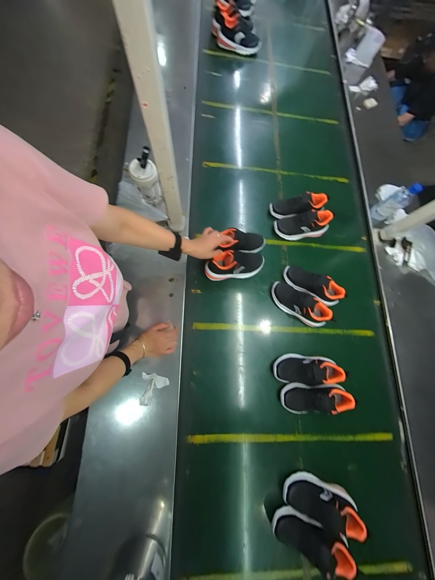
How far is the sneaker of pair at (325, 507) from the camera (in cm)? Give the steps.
Opposite edges: (285, 478), (367, 537)
Real size ≈ 29.0 cm
Apparent size = √((367 - 285)² + (537 - 478)²) = 101 px
Focal length ≈ 190 px
Distance from the camera = focal length × real size / apparent size = 190 × 29.0 / 101 = 54.6 cm
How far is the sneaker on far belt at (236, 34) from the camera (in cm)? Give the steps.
Opposite edges: (233, 8), (233, 52)
Real size ≈ 23.3 cm
Apparent size = 52 - 8 = 44 px
Distance from the camera = focal length × real size / apparent size = 190 × 23.3 / 44 = 100.6 cm
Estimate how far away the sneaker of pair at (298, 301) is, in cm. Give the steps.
Opposite edges: (271, 286), (330, 320)
Real size ≈ 24.7 cm
Apparent size = √((330 - 271)² + (320 - 286)²) = 68 px
Distance from the camera = focal length × real size / apparent size = 190 × 24.7 / 68 = 69.0 cm
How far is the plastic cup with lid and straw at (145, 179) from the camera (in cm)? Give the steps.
Opposite edges: (143, 147), (161, 201)
Real size ≈ 20.3 cm
Apparent size = √((161 - 143)² + (201 - 147)²) = 57 px
Distance from the camera = focal length × real size / apparent size = 190 × 20.3 / 57 = 67.7 cm
